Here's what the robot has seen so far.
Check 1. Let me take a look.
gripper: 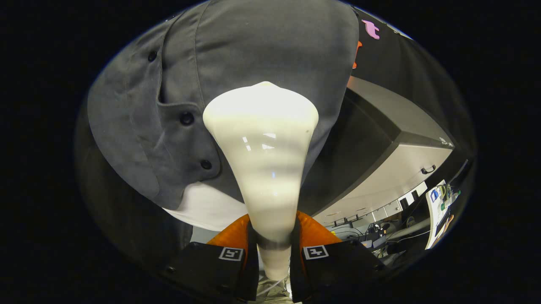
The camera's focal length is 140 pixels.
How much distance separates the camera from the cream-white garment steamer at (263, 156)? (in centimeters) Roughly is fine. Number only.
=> 11
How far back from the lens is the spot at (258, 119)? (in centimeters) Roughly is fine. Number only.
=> 10
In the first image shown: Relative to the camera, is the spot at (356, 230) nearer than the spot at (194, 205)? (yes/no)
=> No.
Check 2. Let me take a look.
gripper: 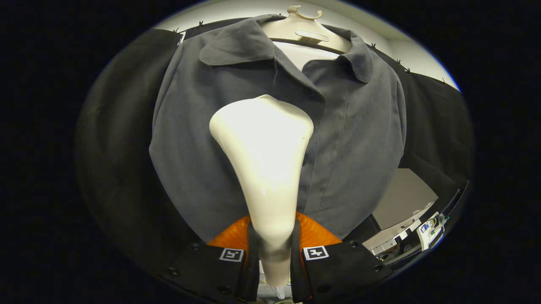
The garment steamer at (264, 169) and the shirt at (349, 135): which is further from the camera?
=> shirt
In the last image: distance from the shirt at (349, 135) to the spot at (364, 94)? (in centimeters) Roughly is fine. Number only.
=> 8
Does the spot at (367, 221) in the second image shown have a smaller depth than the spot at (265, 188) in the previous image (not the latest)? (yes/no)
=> No.
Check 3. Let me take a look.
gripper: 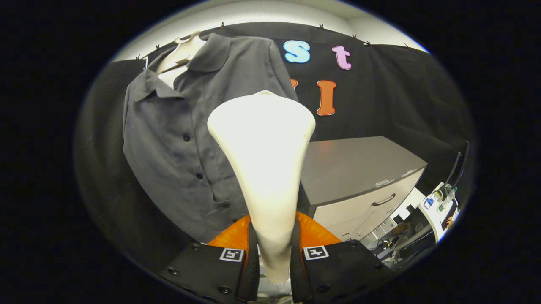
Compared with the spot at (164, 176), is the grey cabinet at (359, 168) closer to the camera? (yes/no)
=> No.
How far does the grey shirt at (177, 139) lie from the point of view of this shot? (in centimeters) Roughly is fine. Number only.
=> 23
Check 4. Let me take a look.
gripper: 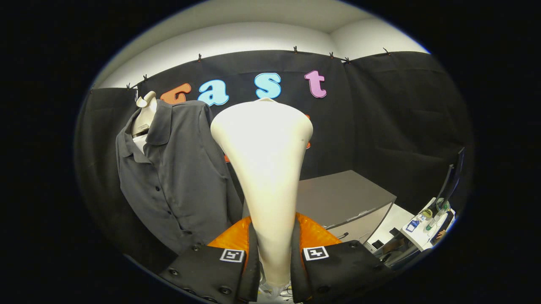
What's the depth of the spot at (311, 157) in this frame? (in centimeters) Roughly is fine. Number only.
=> 121
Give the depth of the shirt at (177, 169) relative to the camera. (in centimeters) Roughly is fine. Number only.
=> 30
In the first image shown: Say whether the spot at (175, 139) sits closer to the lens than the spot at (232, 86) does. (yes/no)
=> No.
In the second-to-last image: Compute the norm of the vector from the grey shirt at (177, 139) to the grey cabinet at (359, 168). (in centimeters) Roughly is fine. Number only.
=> 52
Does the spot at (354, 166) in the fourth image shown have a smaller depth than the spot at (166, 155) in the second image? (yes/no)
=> No.
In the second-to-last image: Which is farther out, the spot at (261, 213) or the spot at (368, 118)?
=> spot at (368, 118)
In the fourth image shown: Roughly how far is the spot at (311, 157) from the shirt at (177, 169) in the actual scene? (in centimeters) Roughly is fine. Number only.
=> 109
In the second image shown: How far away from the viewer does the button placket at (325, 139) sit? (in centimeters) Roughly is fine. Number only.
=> 17
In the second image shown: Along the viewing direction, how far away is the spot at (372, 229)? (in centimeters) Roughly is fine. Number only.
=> 24
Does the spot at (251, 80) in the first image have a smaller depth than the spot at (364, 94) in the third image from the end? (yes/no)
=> Yes.
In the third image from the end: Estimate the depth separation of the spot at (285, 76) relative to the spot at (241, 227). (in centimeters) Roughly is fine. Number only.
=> 2
